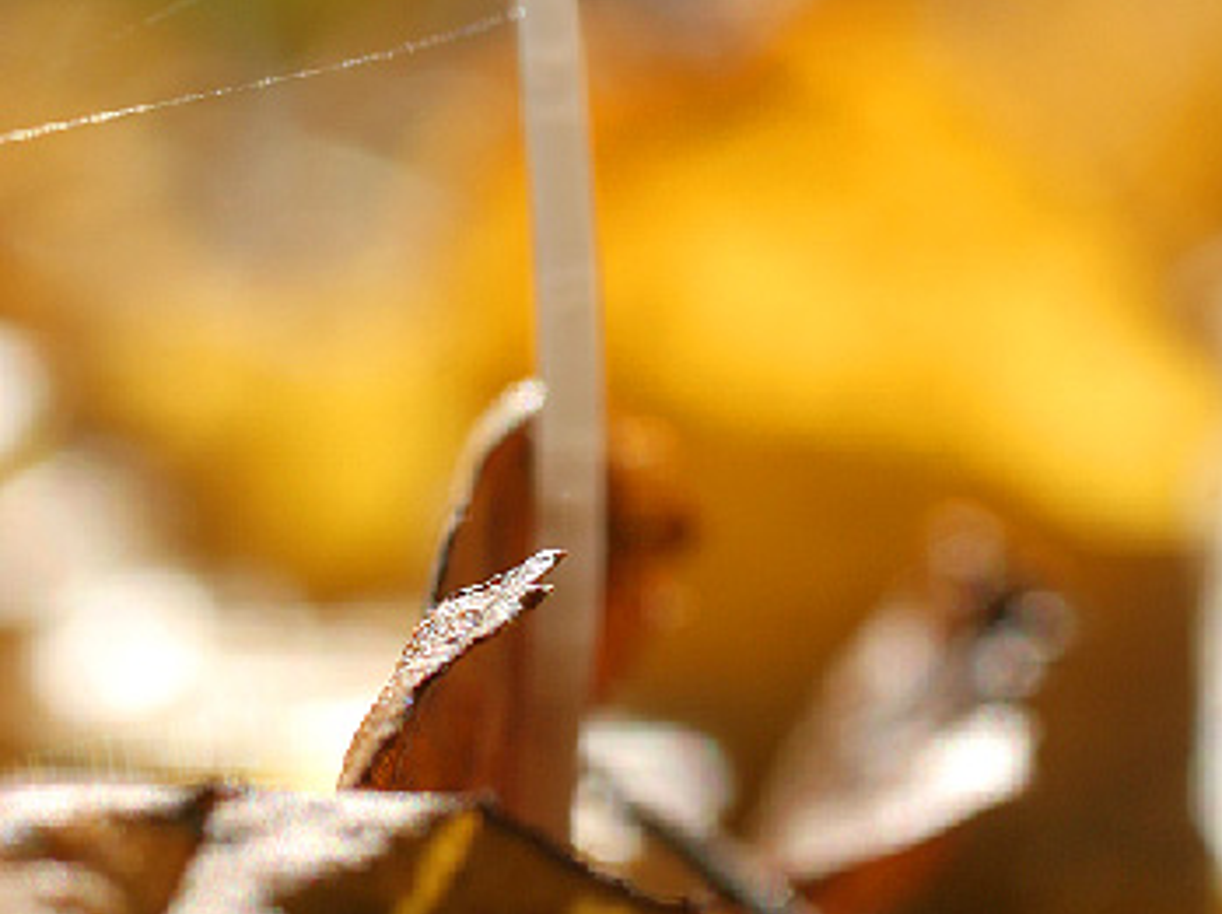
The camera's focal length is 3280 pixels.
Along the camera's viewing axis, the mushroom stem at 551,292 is 13.3 cm out.
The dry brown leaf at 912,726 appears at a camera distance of 16.9 cm.
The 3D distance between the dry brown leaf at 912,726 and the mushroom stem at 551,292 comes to 4.6 cm.
